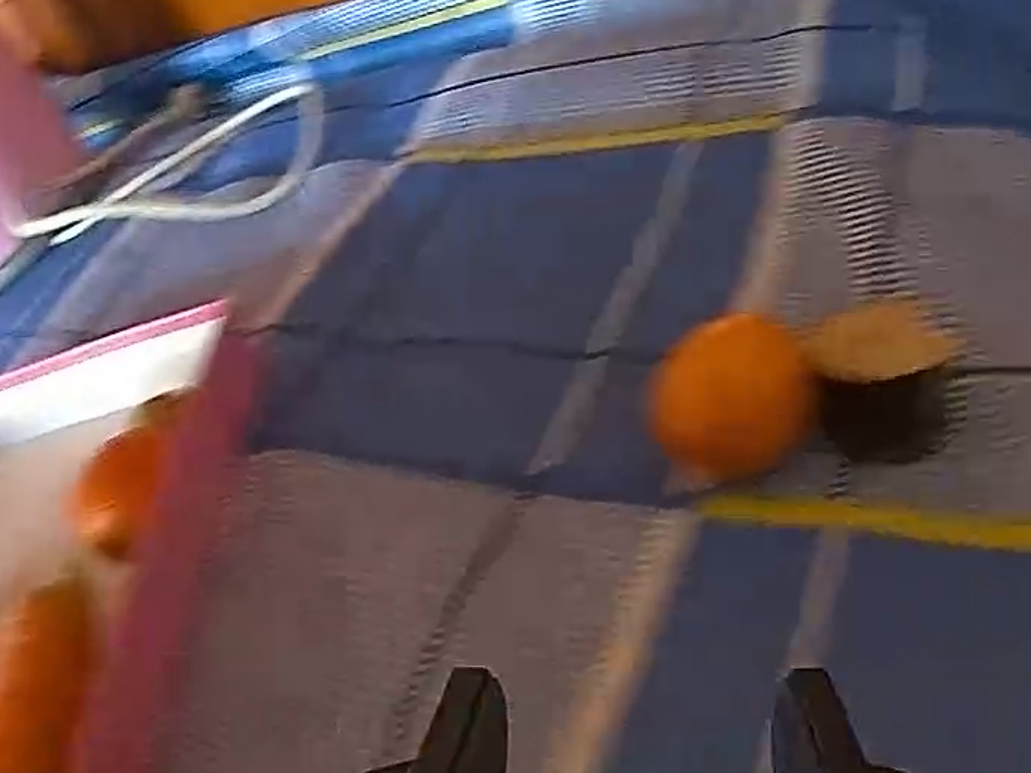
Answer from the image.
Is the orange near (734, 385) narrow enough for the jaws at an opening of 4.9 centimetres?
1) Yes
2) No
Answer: 1)
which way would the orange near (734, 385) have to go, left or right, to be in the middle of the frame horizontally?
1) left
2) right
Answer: 1)
